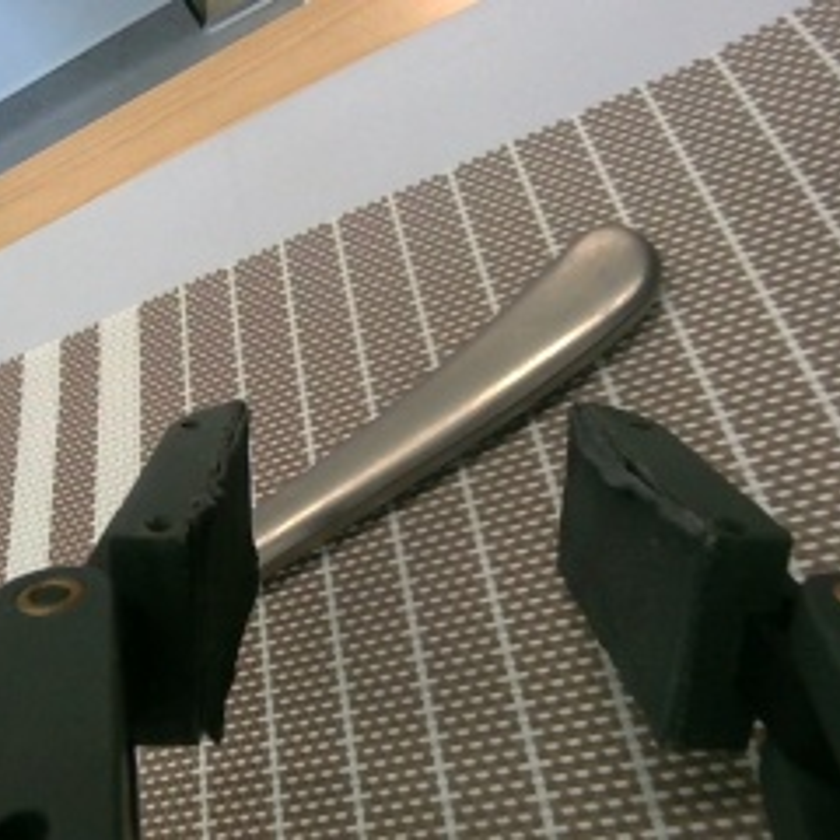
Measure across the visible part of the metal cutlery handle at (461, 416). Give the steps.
Actual size ≈ 1.4 cm
Endpoints: (429, 377), (480, 439)
Apparent size = √((480 - 429)² + (439 - 377)²) = 80 px
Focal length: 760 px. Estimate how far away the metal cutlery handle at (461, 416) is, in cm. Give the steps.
Distance from the camera = focal length · actual size / apparent size = 760 · 1.4 / 80 = 13.3 cm
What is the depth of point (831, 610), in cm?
6.2
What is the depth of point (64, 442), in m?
0.17
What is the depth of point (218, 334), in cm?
16.0
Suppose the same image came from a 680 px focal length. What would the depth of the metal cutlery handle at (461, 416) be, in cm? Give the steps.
Distance from the camera = focal length · actual size / apparent size = 680 · 1.4 / 80 = 11.9 cm
